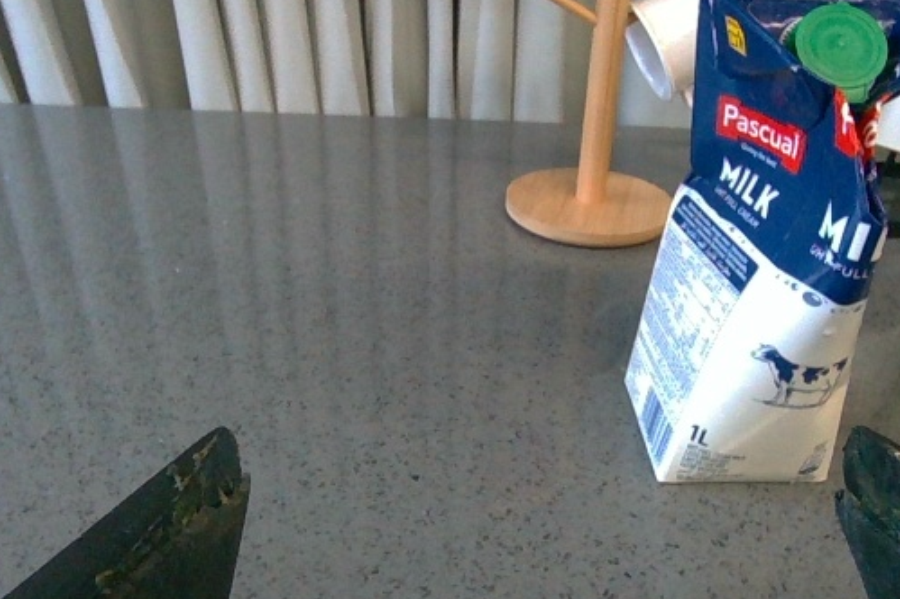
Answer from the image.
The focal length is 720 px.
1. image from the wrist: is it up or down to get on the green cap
Up.
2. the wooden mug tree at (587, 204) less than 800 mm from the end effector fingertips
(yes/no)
Yes.
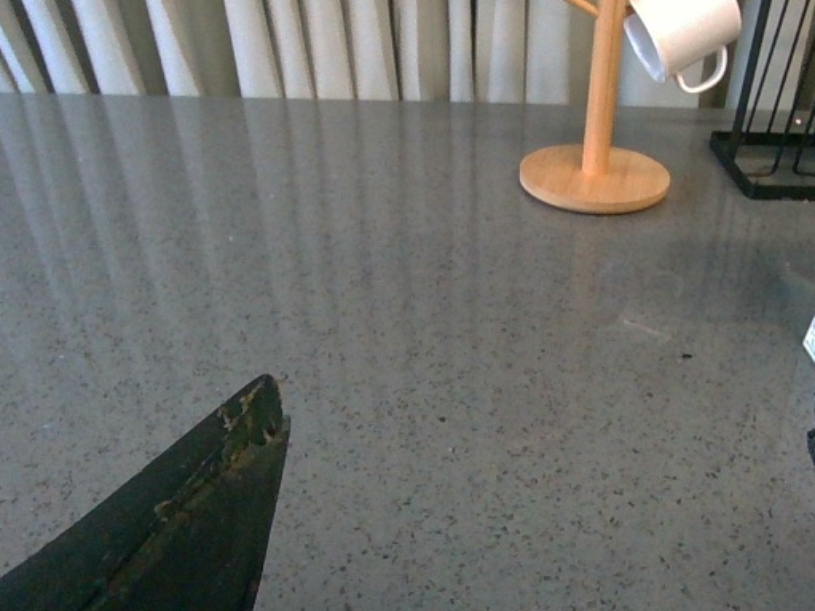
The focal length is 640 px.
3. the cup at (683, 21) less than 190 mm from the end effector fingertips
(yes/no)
No.
